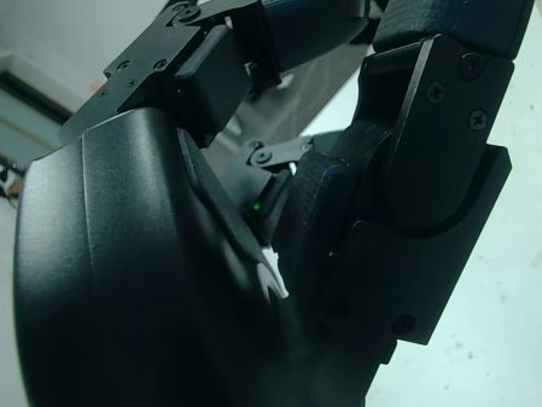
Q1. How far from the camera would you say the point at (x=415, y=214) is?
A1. 73 mm.

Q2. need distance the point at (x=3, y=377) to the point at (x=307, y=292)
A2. 2434 mm.

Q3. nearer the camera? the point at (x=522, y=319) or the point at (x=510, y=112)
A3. The point at (x=522, y=319).

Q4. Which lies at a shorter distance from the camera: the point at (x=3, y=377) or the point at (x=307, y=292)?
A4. The point at (x=307, y=292).

